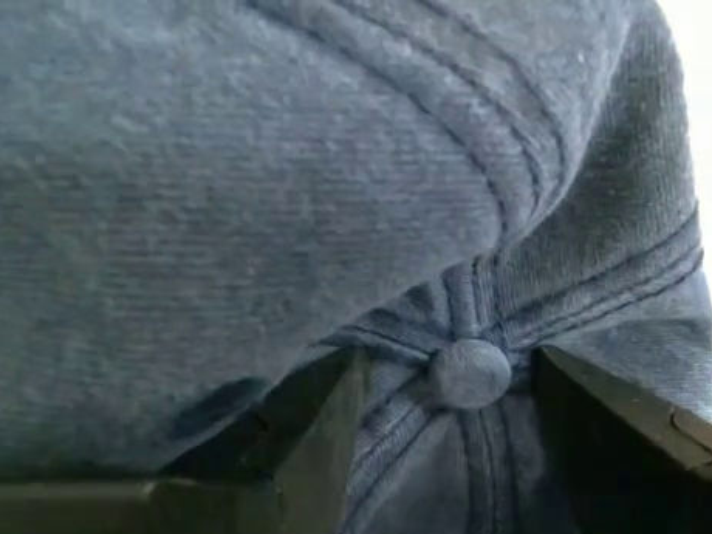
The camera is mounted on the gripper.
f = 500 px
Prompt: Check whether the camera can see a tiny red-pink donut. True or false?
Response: false

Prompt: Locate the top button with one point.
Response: (469, 372)

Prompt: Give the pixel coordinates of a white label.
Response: I'd need a view that shows the white label, and this one doesn't.

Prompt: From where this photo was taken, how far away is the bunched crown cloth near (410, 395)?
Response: That's 10.3 centimeters.

